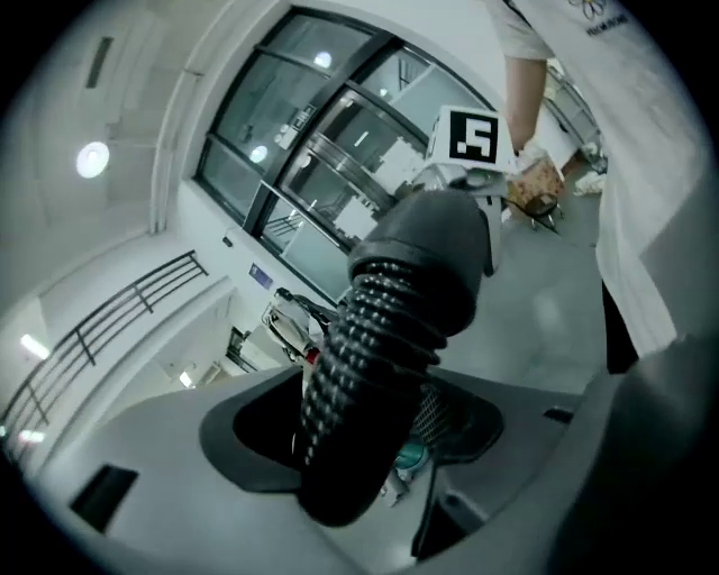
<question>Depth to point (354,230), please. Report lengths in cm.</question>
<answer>233.3 centimetres</answer>
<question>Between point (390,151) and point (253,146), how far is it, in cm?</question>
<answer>221.4 centimetres</answer>
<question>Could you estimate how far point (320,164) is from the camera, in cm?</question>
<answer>195.0 centimetres</answer>
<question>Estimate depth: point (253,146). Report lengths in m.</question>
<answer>2.058 metres</answer>
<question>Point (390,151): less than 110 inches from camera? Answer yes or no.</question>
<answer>yes</answer>
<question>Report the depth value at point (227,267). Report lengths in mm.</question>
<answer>2813 millimetres</answer>
